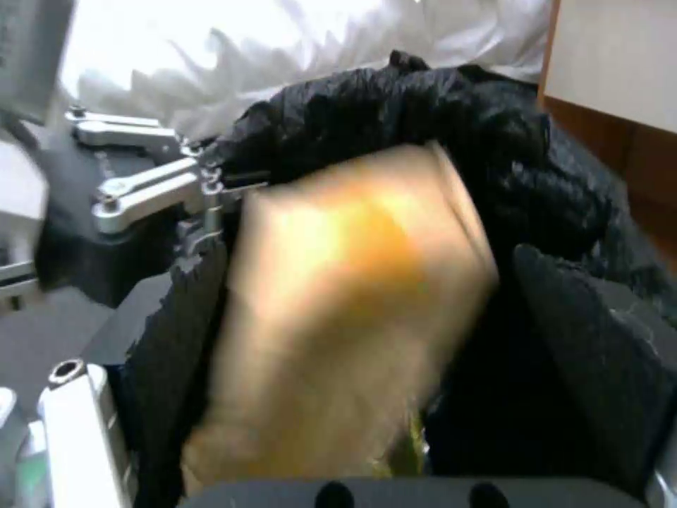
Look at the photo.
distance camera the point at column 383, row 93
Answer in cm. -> 18.7 cm
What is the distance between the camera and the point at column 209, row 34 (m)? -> 0.419 m
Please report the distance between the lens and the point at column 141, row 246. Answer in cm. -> 14.0 cm
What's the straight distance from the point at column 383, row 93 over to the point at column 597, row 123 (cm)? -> 72.9 cm
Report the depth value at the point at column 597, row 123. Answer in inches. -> 27.4 in
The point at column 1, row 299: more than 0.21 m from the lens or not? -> Nope
